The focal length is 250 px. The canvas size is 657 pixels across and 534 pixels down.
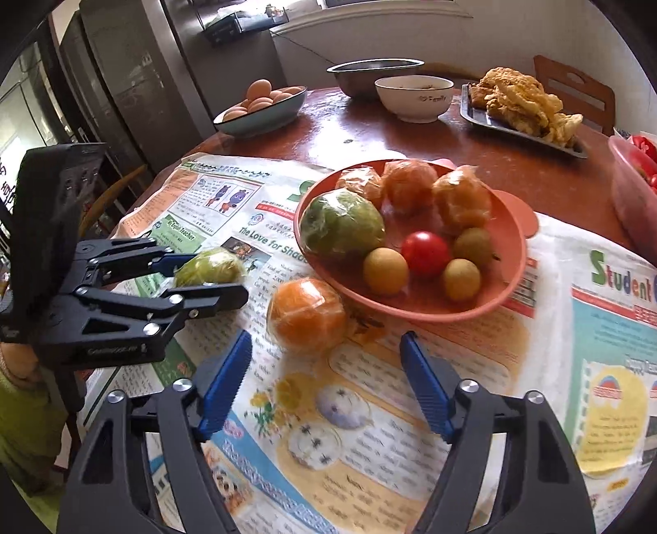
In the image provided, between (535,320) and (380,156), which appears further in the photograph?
(380,156)

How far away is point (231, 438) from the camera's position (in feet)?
0.368

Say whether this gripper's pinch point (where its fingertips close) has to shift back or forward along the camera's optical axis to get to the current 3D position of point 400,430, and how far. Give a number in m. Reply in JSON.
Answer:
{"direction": "back", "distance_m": 0.030}

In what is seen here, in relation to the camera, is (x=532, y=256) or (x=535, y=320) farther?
(x=532, y=256)

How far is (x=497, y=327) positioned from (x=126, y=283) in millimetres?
337

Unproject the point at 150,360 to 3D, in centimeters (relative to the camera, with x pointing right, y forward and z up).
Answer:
(-8.7, 9.7, -4.4)

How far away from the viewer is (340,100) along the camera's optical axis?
1.402ft

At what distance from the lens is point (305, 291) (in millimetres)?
117

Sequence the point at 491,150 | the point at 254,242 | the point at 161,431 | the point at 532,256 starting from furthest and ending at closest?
the point at 491,150 > the point at 254,242 > the point at 532,256 > the point at 161,431

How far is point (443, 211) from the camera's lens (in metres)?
0.146

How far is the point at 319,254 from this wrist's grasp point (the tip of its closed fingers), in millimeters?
46

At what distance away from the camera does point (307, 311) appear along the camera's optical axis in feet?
0.360

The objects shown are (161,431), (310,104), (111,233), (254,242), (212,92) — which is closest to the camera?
(161,431)

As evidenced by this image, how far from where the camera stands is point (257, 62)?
76.4cm

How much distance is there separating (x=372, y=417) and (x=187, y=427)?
0.087 metres

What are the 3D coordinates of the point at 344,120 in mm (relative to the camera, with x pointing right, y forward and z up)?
(29, 342, 235)

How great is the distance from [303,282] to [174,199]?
0.993 feet

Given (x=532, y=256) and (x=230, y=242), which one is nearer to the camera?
(x=532, y=256)

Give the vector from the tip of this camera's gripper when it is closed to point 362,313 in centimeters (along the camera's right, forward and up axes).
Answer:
(2.0, 1.5, 1.2)

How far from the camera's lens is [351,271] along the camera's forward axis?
0.143 m

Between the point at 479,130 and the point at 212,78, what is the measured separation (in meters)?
0.848

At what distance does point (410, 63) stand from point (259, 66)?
0.766m

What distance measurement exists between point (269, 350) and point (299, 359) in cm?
2.0

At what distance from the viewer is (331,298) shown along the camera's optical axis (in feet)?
0.386

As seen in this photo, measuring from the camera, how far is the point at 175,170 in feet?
1.220

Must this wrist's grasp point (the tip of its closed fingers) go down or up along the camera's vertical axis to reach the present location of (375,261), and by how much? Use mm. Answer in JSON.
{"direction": "up", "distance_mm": 42}

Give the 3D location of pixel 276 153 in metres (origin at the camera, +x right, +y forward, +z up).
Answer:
(-0.067, 0.311, 0.160)
